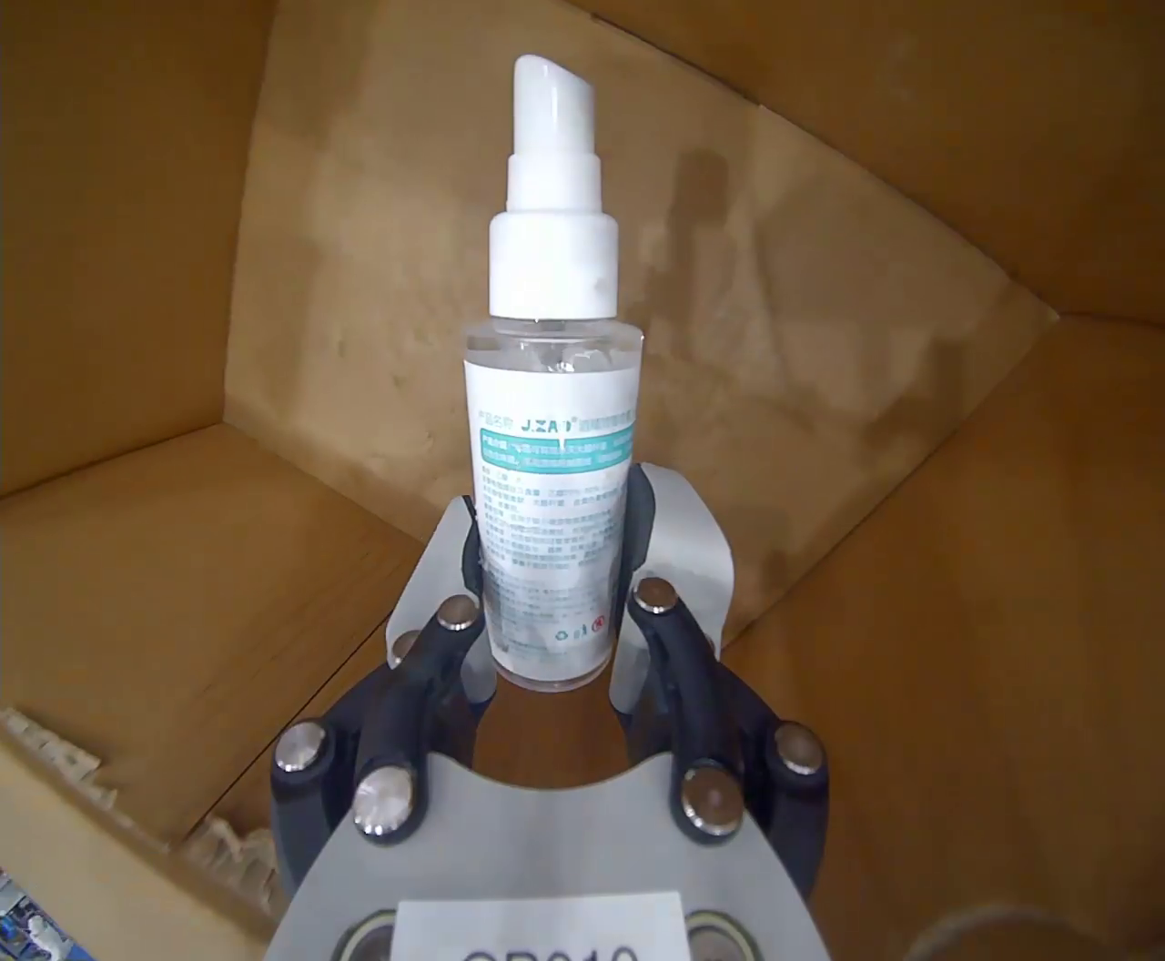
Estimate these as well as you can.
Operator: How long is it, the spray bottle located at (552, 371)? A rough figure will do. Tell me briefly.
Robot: Somewhere around 130 mm.
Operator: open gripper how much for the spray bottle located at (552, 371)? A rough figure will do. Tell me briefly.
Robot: 35 mm or so.
